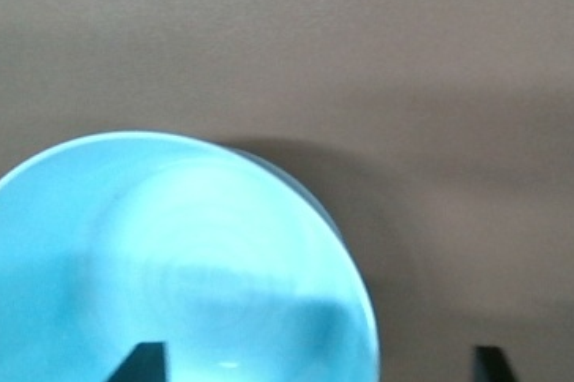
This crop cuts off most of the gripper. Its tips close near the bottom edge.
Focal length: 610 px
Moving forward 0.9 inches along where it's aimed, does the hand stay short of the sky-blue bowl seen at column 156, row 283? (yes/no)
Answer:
yes
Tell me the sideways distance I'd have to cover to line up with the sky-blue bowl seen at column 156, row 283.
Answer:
Should be 0.056 metres left.
